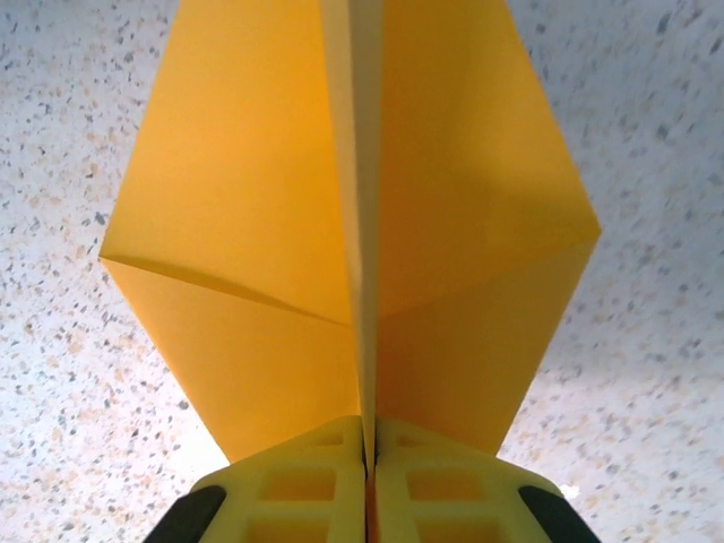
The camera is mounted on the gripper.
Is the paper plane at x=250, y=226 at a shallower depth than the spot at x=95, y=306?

Yes

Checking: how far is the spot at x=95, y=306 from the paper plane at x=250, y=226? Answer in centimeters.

10.6

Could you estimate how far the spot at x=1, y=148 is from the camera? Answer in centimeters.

16.5

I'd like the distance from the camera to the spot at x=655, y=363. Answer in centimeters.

13.6

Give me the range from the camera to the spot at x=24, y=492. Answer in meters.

0.172

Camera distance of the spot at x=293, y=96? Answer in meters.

0.093

